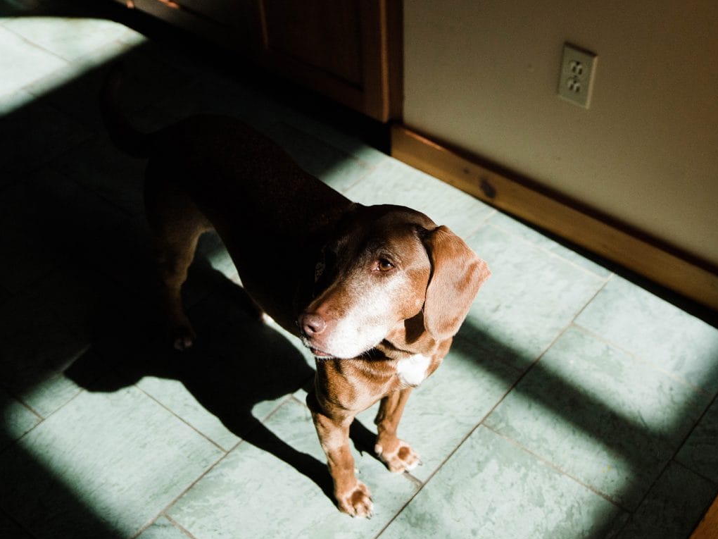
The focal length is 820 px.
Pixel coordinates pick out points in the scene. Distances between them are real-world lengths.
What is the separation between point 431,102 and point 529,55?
496mm

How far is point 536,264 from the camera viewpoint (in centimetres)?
269

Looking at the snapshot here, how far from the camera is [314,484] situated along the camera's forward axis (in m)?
2.16

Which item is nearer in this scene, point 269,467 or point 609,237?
point 269,467

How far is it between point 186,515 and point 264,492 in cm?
20

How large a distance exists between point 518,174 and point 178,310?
1226 millimetres

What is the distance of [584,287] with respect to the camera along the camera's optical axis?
262 cm

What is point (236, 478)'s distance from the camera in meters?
2.18

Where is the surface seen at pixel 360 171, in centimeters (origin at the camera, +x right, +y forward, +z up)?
(0, 305, 37)

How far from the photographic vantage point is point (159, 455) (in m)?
2.24

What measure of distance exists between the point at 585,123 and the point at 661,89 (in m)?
0.28

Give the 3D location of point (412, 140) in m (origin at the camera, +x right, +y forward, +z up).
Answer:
(0.20, 2.99, 0.47)

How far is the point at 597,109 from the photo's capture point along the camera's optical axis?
7.94 ft

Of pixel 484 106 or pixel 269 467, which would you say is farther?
pixel 484 106

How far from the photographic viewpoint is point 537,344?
8.08ft

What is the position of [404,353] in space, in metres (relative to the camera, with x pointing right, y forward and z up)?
(0.10, 1.71, -0.18)

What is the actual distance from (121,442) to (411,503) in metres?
0.82

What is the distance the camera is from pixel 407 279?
154 cm

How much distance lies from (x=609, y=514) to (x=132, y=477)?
1253mm

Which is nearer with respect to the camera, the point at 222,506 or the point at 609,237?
the point at 222,506

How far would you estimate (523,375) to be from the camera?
7.83 feet
